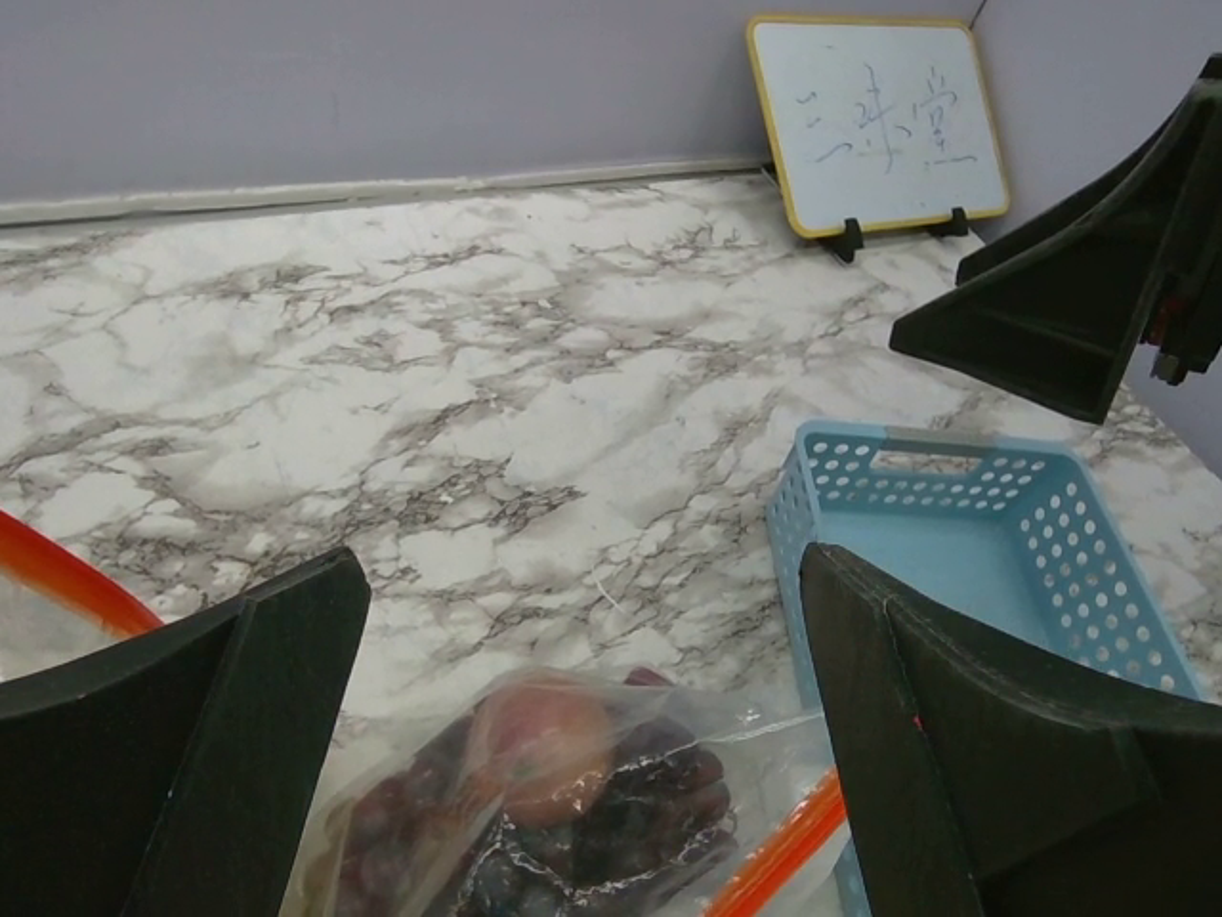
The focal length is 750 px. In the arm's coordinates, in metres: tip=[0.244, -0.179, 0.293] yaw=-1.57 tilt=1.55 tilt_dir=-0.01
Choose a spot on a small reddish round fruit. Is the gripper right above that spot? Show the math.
Small reddish round fruit: pixel (526, 734)
Where the gripper would land: (520, 762)
Offset right in the picture ≈ 0.002 m
Offset up in the picture ≈ 0.015 m
Picture right, in the arm's axes = (cos(yaw), sin(yaw)) = (cos(-1.57), sin(-1.57)) = (0.001, -1.000)
Picture up, in the arm's axes = (-sin(yaw), cos(yaw)) = (1.000, 0.001)
Move = offset right × picture right + offset up × picture up = 0.002 × (0.001, -1.000) + 0.015 × (1.000, 0.001) = (0.015, -0.002) m
New position = tip + move = (0.244, -0.179) + (0.015, -0.002) = (0.259, -0.181) m
Length of the move = √(0.015² + (-0.002)²) = 0.015 m
Lined up (within 0.02 m)? 0.015 < 0.02, so yes
